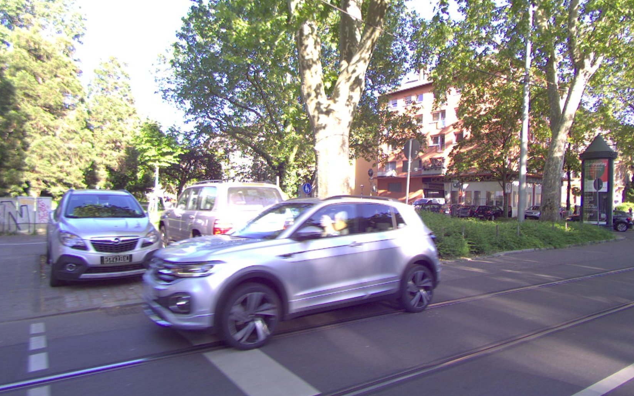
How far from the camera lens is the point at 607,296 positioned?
642cm

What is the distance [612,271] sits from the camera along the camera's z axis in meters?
8.72

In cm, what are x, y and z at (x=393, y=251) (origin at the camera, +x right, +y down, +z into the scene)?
(100, 67, 500)

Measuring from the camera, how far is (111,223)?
6.41 metres

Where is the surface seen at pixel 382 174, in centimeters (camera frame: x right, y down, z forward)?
(913, -308, 5274)

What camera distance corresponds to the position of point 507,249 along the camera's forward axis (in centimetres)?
1275

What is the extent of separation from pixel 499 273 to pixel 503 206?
30.1 m

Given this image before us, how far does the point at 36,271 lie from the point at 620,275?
12121 mm

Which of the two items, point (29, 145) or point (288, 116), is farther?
point (29, 145)

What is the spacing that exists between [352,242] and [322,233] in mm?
393

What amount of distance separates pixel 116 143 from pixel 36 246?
38014 millimetres

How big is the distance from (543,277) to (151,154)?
1916 cm

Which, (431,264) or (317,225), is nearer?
(317,225)

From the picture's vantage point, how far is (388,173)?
52.6m

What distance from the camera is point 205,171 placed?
156ft

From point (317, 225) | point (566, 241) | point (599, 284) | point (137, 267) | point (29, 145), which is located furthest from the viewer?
point (29, 145)

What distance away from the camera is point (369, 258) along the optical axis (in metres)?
4.75

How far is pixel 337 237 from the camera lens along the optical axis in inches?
179

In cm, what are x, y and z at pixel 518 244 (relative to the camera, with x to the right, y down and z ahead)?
(734, 161, 1384)

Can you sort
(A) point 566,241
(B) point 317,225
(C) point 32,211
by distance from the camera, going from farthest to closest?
(A) point 566,241 > (C) point 32,211 > (B) point 317,225

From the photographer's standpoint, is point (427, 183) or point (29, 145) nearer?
point (29, 145)

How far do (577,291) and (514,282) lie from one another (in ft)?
3.26

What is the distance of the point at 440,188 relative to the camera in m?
53.3
